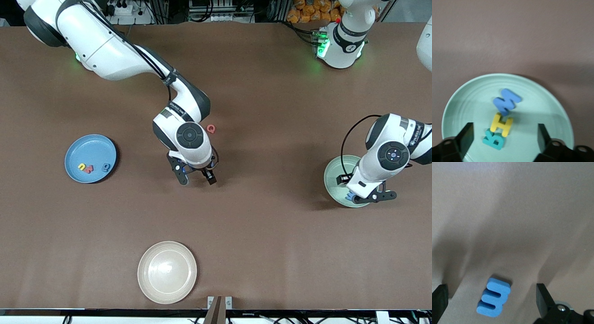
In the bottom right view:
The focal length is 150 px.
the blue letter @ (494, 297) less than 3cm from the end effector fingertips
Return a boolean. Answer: true
